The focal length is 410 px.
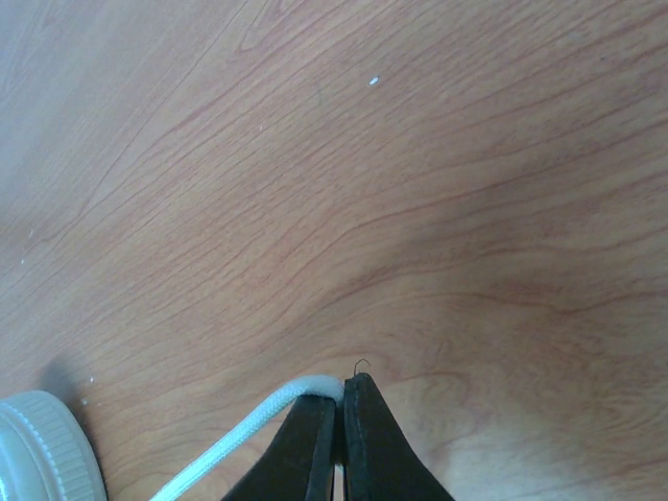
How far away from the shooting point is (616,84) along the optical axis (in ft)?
0.363

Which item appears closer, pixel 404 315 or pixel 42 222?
pixel 404 315

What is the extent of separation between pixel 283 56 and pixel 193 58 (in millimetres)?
67

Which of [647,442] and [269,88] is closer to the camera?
[647,442]

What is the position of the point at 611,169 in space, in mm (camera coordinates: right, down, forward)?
(75, -22, 110)

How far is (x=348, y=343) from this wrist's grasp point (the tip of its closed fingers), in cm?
5.5

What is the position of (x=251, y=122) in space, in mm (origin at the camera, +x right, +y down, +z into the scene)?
(-39, -59, 189)

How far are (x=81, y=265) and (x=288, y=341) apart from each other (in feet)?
0.592

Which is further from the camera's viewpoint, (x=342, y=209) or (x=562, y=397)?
(x=342, y=209)

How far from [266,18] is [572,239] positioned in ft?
0.536

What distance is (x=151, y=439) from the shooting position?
20.9cm

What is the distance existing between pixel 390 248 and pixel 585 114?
0.070m

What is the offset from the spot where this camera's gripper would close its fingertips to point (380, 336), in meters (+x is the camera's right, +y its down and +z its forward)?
(0.015, -0.003, 0.048)

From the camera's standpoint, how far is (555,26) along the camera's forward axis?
121 millimetres

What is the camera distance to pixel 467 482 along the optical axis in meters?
0.123

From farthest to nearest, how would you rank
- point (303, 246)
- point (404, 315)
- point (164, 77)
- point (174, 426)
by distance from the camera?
point (164, 77) > point (174, 426) > point (303, 246) > point (404, 315)

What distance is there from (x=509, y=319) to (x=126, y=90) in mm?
257

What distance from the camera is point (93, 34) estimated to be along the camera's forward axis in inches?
11.35

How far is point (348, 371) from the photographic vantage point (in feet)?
0.489

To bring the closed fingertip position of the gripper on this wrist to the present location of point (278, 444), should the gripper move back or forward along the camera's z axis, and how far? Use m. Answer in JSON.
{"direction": "back", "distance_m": 0.035}

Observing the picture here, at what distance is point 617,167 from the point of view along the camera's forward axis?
0.358 ft

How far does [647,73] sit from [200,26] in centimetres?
20.4

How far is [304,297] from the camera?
16.3 cm

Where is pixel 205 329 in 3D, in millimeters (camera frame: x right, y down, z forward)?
(-62, 38, 194)

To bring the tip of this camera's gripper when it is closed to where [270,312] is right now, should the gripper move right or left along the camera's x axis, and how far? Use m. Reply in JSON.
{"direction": "left", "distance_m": 0.028}

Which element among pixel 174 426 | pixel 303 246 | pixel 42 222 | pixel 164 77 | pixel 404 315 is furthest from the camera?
pixel 42 222

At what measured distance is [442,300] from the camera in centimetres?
13.3
